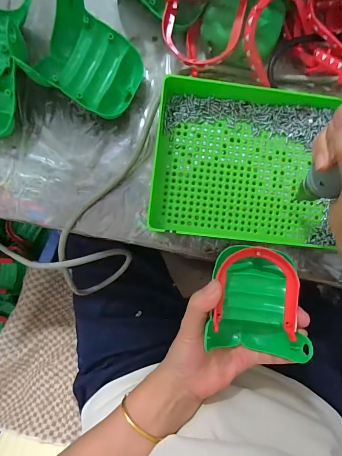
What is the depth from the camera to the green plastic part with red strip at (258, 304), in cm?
28.0
